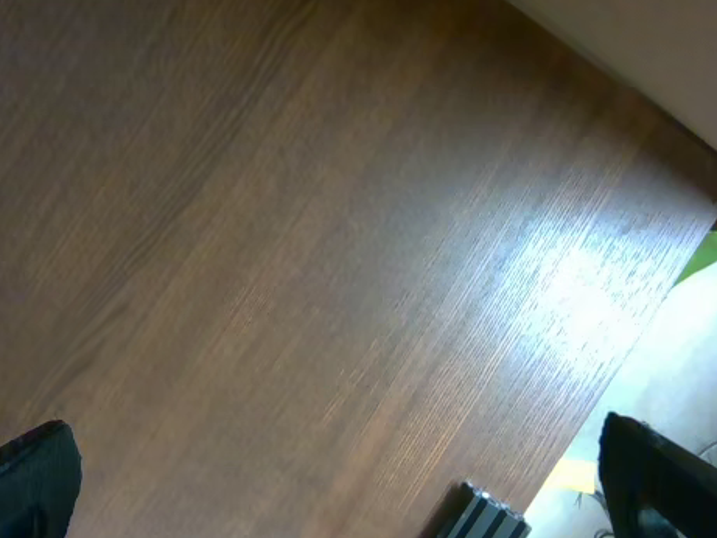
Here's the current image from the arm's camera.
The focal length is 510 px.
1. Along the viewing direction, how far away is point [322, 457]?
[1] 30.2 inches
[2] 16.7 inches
2
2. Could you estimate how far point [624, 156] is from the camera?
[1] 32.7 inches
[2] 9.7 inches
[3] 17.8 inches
3
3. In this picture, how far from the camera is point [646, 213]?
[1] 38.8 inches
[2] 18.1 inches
2
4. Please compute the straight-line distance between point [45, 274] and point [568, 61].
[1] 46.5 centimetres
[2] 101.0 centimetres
1
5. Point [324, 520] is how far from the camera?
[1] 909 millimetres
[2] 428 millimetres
2
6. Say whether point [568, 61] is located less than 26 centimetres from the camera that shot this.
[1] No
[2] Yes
1
